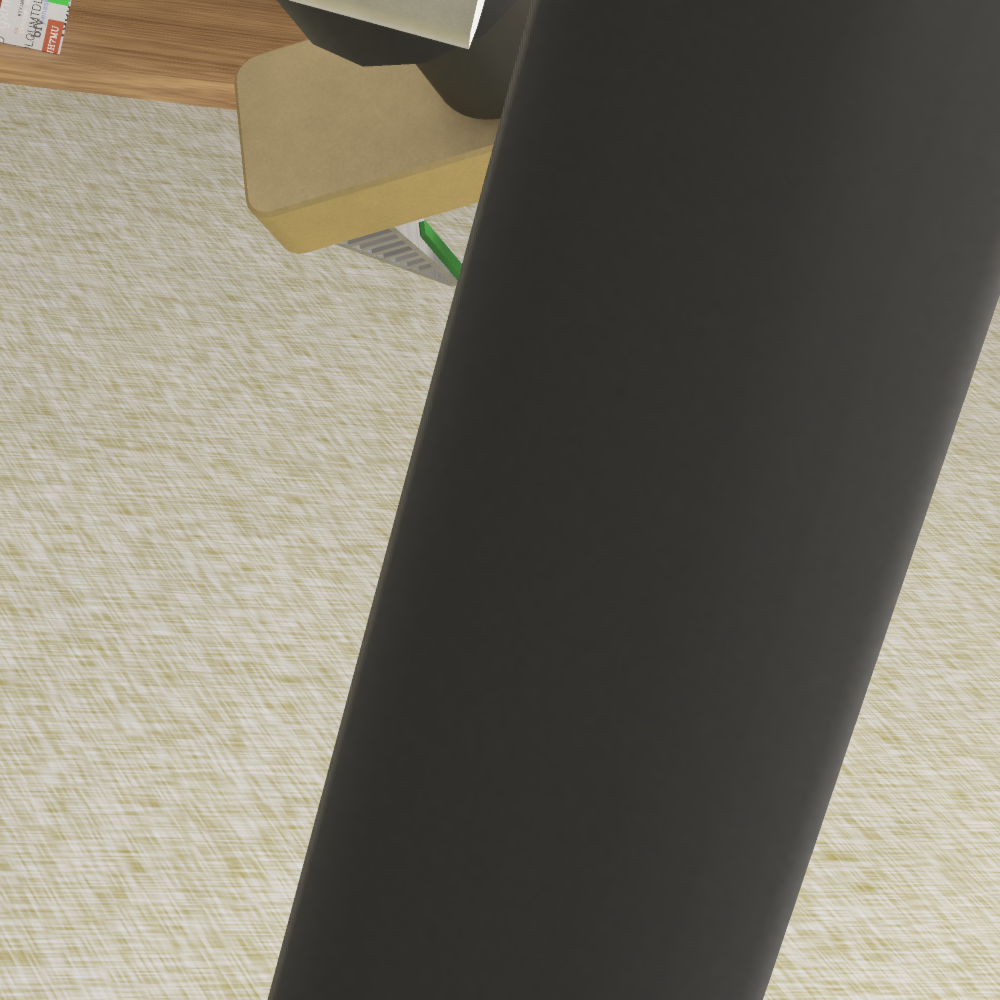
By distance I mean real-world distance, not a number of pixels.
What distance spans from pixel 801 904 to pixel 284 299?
59.2 cm

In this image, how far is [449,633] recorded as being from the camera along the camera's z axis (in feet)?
1.74

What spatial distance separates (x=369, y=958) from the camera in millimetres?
553

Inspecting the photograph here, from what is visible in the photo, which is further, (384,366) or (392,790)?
(384,366)

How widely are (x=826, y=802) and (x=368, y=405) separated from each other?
1.21 meters

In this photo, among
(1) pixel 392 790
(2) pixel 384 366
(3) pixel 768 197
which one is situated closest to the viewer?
(3) pixel 768 197

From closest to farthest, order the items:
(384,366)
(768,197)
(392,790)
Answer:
(768,197) → (392,790) → (384,366)

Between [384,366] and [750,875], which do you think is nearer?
[750,875]

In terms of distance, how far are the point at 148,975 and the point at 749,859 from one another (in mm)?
700

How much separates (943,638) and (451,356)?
116.9 centimetres

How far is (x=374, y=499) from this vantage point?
1.65m

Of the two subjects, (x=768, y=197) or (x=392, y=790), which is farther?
(x=392, y=790)

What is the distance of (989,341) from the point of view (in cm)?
211.6

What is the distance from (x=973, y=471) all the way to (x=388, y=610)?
4.526 feet

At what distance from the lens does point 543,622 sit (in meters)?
0.52

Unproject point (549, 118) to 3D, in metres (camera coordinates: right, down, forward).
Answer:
(0.007, -0.053, 0.503)

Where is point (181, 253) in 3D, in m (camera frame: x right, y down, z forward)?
(-0.166, -0.128, 1.897)

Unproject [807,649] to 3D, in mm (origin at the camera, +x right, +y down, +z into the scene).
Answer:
(44, 22, 525)

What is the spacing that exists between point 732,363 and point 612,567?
0.04 meters

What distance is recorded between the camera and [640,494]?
0.51m

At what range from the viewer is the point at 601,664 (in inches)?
20.43

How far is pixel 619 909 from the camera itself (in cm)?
53.6

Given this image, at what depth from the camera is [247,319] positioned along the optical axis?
1.83m
